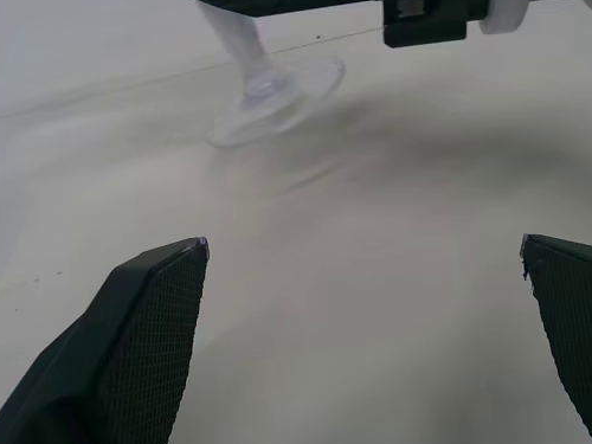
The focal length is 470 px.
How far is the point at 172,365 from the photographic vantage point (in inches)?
3.27

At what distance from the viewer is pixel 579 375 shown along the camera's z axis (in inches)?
3.09

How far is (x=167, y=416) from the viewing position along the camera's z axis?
80mm

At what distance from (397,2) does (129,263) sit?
128 millimetres

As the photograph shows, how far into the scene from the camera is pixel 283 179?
0.23 m

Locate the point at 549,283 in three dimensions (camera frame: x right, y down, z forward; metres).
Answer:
(0.050, 0.012, 0.090)

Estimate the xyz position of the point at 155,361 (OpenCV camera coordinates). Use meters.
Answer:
(-0.022, 0.022, 0.076)

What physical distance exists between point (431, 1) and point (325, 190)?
0.10 metres

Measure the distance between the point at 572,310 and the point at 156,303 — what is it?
2.83 inches

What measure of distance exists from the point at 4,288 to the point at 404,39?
0.17 m

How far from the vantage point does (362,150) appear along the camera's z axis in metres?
0.24

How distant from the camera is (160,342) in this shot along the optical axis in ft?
0.26

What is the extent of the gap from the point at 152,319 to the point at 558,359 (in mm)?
73

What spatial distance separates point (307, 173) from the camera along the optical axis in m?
0.23

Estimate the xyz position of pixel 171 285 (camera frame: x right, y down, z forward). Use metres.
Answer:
(-0.022, 0.011, 0.083)

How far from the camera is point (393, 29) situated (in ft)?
0.54

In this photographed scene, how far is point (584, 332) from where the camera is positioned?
0.08 meters
